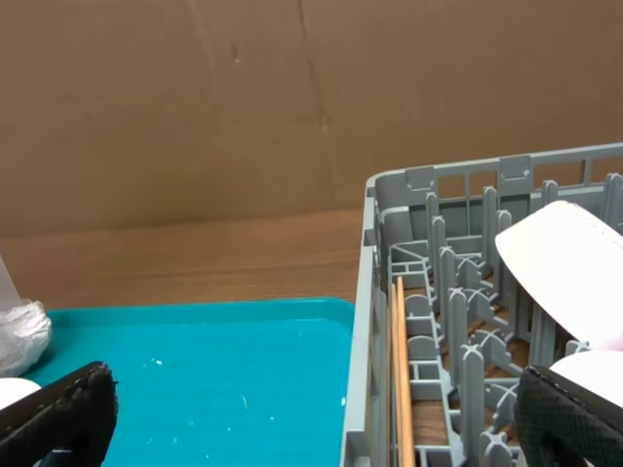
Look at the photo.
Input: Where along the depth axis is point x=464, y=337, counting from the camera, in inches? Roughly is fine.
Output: 11 inches or so.
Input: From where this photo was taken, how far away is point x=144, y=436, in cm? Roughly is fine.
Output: I'd say 32 centimeters.
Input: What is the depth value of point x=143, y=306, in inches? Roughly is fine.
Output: About 18 inches.
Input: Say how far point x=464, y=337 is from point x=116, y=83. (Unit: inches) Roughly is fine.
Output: approx 24 inches
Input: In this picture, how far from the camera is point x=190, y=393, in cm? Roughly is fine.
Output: That's 35 centimeters.
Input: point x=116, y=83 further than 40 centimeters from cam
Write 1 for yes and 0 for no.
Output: 1
